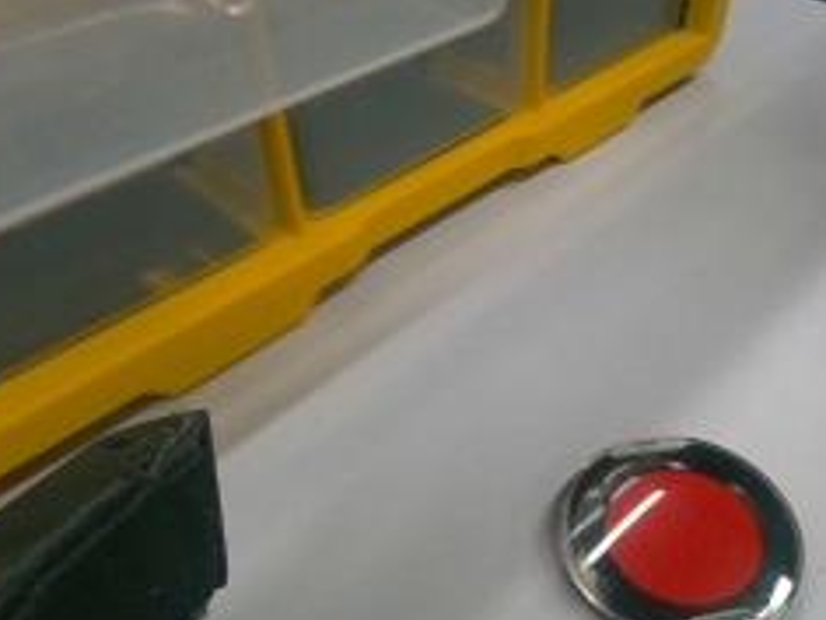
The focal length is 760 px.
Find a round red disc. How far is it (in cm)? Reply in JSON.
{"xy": [680, 520], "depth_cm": 19.6}
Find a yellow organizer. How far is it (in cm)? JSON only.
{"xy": [589, 47], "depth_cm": 32.5}
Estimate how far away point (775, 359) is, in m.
0.25
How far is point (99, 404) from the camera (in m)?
0.21
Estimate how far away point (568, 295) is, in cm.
26.8
